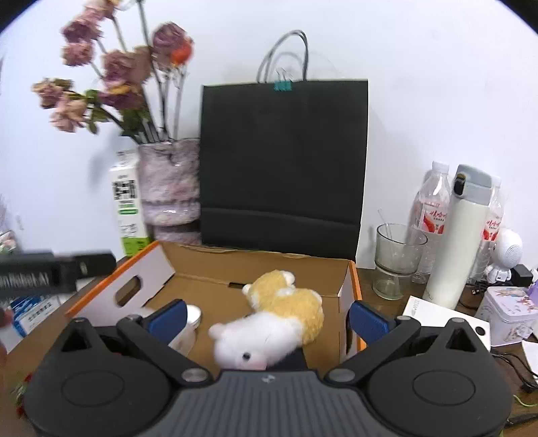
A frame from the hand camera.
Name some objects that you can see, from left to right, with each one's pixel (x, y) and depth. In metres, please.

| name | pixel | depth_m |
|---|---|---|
| dried flower | [118, 65] | 0.226 |
| dried flower | [131, 99] | 0.277 |
| dried flower | [142, 71] | 0.257 |
| marbled flower vase | [168, 170] | 0.379 |
| dried flower | [180, 56] | 0.210 |
| cardboard box | [212, 280] | 0.425 |
| black paper bag | [282, 165] | 0.346 |
| plush toy | [287, 317] | 0.230 |
| glass cup | [399, 248] | 0.335 |
| clear plastic bottle | [431, 202] | 0.358 |
| white thermos bottle | [465, 220] | 0.261 |

